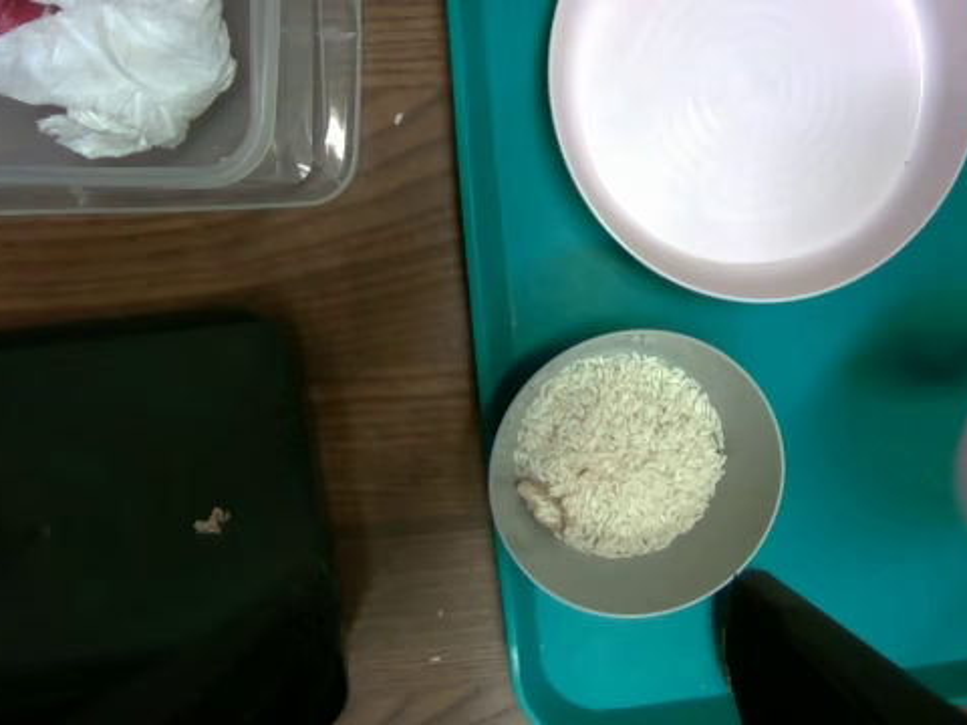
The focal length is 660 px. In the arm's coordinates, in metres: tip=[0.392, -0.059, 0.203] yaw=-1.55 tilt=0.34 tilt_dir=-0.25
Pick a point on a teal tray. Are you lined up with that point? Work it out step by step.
Teal tray: at (871, 359)
Spot straight below the gripper: (492, 384)
Error right in the image: about 0.181 m
Error up in the image: about 0.010 m
Image right, in the arm's axes = (cos(yaw), sin(yaw)) = (cos(-1.55), sin(-1.55)) = (0.021, -1.000)
Image up, in the arm's axes = (-sin(yaw), cos(yaw)) = (1.000, 0.021)
Move = error right * image right + error up * image up = 0.181 * (0.021, -1.000) + 0.010 * (1.000, 0.021) = (0.014, -0.181) m
Target = tip + move = (0.392, -0.059) + (0.014, -0.181) = (0.406, -0.240) m
Length of the move = sqrt(0.014^2 + (-0.181)^2) = 0.182 m
Lined up (within 0.02 m)? 0.182 >= 0.02, so no
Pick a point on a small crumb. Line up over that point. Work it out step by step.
Small crumb: at (208, 524)
Spot straight below the gripper: (492, 384)
Error right in the image: about -0.128 m
Error up in the image: about -0.064 m
Image right, in the arm's axes = (cos(yaw), sin(yaw)) = (cos(-1.55), sin(-1.55)) = (0.021, -1.000)
Image up, in the arm's axes = (-sin(yaw), cos(yaw)) = (1.000, 0.021)
Move = error right * image right + error up * image up = -0.128 * (0.021, -1.000) + (-0.064) * (1.000, 0.021) = (-0.067, 0.127) m
Target = tip + move = (0.392, -0.059) + (-0.067, 0.127) = (0.325, 0.068) m
Length of the move = sqrt((-0.067)^2 + 0.127^2) = 0.144 m
Lined up before the move (within 0.02 m)? 0.144 >= 0.02, so no
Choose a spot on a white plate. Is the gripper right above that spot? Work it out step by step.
White plate: at (764, 119)
Spot straight below the gripper: (492, 384)
Error right in the image: about 0.119 m
Error up in the image: about 0.118 m
Image right, in the arm's axes = (cos(yaw), sin(yaw)) = (cos(-1.55), sin(-1.55)) = (0.021, -1.000)
Image up, in the arm's axes = (-sin(yaw), cos(yaw)) = (1.000, 0.021)
Move = error right * image right + error up * image up = 0.119 * (0.021, -1.000) + 0.118 * (1.000, 0.021) = (0.120, -0.117) m
Target = tip + move = (0.392, -0.059) + (0.120, -0.117) = (0.512, -0.176) m
Length of the move = sqrt(0.120^2 + (-0.117)^2) = 0.168 m
Lined up (within 0.02 m)? 0.168 >= 0.02, so no
